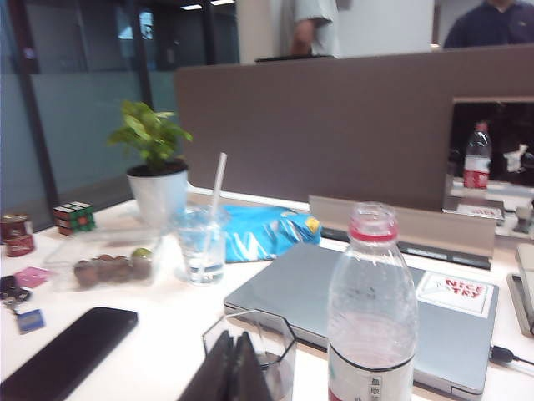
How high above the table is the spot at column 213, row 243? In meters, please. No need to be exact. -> 0.07
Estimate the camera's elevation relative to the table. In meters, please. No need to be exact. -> 0.32
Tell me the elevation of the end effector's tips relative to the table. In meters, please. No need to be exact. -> 0.25
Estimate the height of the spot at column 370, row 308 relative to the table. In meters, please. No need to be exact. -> 0.17
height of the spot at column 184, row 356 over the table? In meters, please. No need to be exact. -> 0.00
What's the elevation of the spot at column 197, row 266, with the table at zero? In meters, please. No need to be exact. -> 0.04
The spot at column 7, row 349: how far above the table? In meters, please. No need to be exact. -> 0.00
